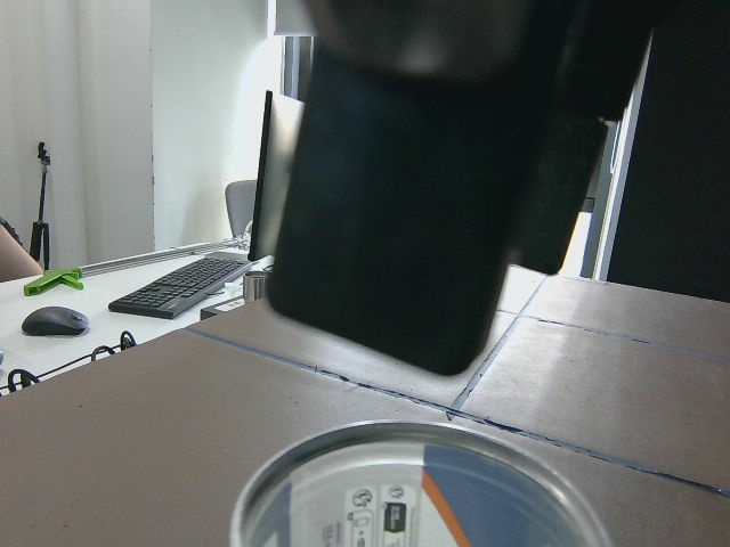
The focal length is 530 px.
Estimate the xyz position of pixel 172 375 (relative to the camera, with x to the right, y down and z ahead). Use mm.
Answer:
(-222, 114, 613)

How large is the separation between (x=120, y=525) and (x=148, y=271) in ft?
3.533

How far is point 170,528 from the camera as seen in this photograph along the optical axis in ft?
1.259

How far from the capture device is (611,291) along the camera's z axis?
1157 millimetres

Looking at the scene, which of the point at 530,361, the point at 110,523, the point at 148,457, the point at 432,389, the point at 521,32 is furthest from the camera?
the point at 530,361

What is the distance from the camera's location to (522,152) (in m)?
0.090

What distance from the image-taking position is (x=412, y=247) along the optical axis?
10.2 cm

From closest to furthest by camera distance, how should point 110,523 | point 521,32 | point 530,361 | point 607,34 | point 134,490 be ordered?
1. point 521,32
2. point 607,34
3. point 110,523
4. point 134,490
5. point 530,361

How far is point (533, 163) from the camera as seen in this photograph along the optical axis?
9.2 cm

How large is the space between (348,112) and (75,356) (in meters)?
0.911

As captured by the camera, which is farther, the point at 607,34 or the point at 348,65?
the point at 607,34

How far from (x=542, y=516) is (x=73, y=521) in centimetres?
35.6

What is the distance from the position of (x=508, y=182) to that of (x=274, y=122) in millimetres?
949

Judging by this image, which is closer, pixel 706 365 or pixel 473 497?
pixel 473 497

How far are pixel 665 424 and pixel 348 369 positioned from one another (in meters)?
0.368

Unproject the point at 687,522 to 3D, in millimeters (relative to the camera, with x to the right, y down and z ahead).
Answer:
(264, 202, 433)

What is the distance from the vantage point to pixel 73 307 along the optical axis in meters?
1.078

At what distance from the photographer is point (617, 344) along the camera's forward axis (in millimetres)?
831

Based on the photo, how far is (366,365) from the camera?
2.245 feet

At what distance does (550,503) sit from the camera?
445 mm

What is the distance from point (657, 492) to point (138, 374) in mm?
544

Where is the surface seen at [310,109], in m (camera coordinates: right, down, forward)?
(-0.010, -0.031, 0.100)
